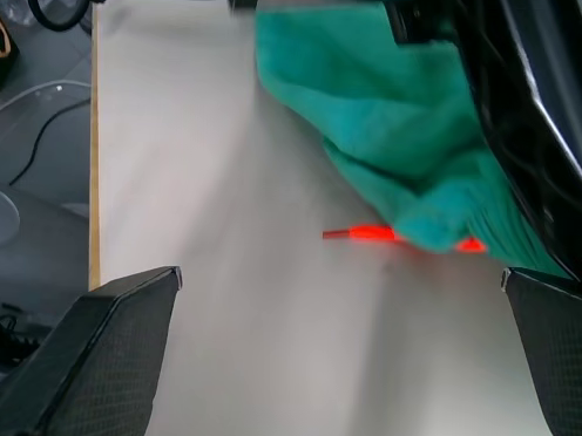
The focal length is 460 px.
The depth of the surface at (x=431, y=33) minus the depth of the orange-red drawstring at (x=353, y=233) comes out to -6.8 centimeters.
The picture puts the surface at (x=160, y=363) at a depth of 9.2 centimeters.
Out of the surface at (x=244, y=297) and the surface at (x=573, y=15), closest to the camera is the surface at (x=573, y=15).
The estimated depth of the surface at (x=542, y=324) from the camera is 8.3 centimeters.
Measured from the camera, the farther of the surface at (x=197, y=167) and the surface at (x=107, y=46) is the surface at (x=107, y=46).
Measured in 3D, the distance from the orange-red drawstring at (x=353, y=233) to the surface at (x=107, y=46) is 18.9 centimeters.
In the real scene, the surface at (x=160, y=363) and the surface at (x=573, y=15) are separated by 10.2 centimeters, point to point.
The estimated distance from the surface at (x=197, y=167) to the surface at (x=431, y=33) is 13.1 centimeters.
